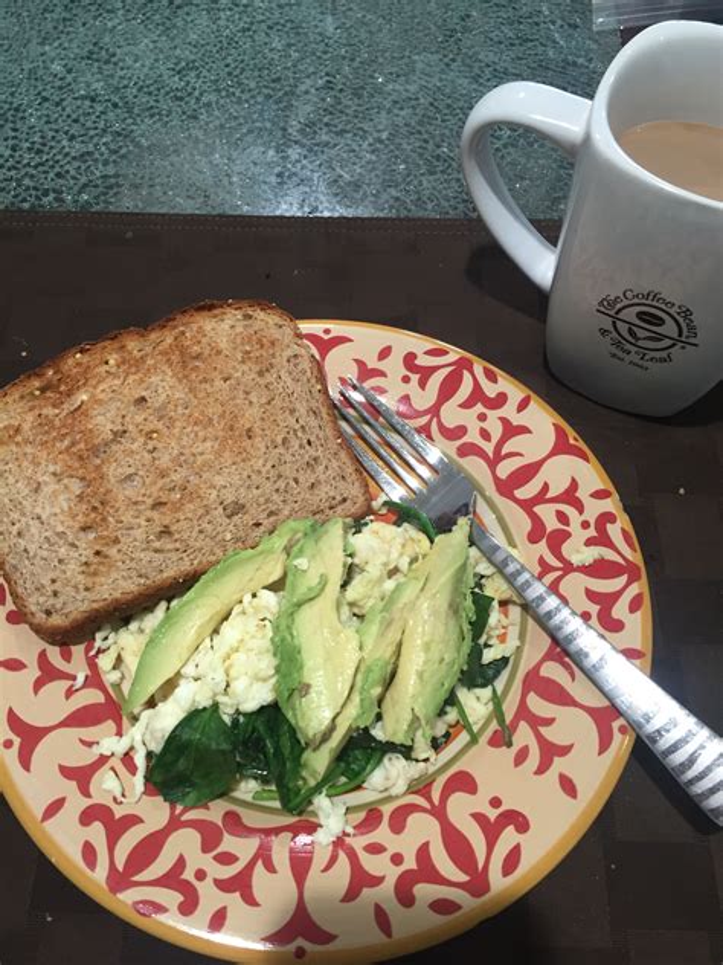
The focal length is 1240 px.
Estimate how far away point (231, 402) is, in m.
0.47
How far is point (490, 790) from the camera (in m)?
0.42
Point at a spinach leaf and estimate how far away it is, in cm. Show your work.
Location: (196, 759)
Endpoints: (174, 802), (217, 707)
Apparent size = √((217 − 174)² + (802 − 707)²) = 104 px
Physical size ≈ 3.4 cm
Distance = focal length × physical size ÷ apparent size = 1240 × 3.4 ÷ 104 = 40.5 cm
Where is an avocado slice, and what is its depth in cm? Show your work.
Location: (316, 637)
Endpoints: (310, 744), (328, 521)
Apparent size = √((328 − 310)² + (744 − 521)²) = 224 px
Physical size ≈ 7.5 cm
Distance = focal length × physical size ÷ apparent size = 1240 × 7.5 ÷ 224 = 41.5 cm
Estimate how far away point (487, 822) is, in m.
0.41
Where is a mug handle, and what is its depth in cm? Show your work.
Location: (488, 177)
Endpoints: (513, 260), (525, 81)
Apparent size = √((525 − 513)² + (260 − 81)²) = 179 px
Physical size ≈ 6.8 cm
Distance = focal length × physical size ÷ apparent size = 1240 × 6.8 ÷ 179 = 47.1 cm
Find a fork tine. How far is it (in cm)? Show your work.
Location: (389, 438)
Endpoints: (339, 385), (430, 481)
Apparent size = √((430 − 339)² + (481 − 385)²) = 132 px
Physical size ≈ 5.2 cm
Distance = focal length × physical size ÷ apparent size = 1240 × 5.2 ÷ 132 = 48.8 cm
